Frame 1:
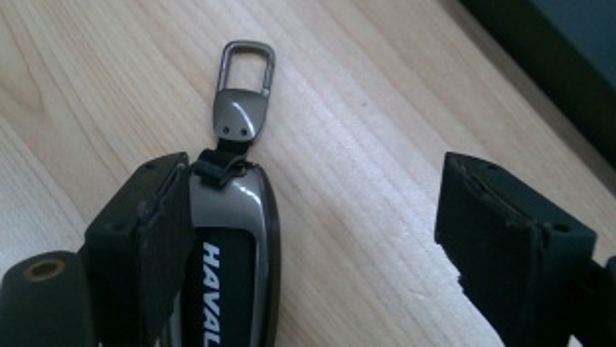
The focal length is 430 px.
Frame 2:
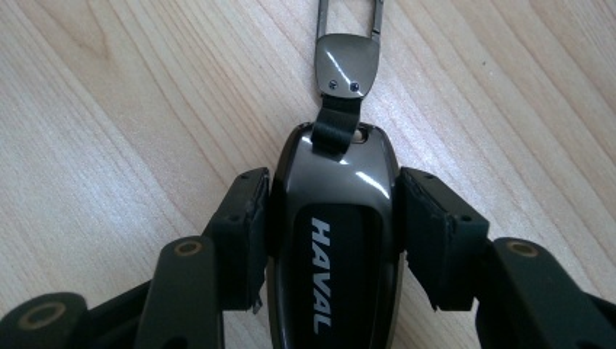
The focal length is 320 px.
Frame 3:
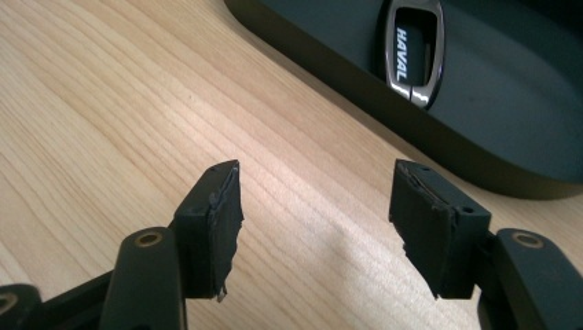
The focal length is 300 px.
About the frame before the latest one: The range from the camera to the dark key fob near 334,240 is 3.2 in.
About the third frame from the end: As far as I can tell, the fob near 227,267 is 5.7 in from the camera.
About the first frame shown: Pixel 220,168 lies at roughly 5.8 in from the camera.
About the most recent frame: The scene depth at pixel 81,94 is 6.9 in.
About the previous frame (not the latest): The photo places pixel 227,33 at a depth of 4.3 in.
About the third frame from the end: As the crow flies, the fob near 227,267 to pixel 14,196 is 3.7 in.
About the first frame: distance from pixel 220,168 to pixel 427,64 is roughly 3.8 in
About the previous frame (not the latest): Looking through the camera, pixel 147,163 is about 4.3 in away.
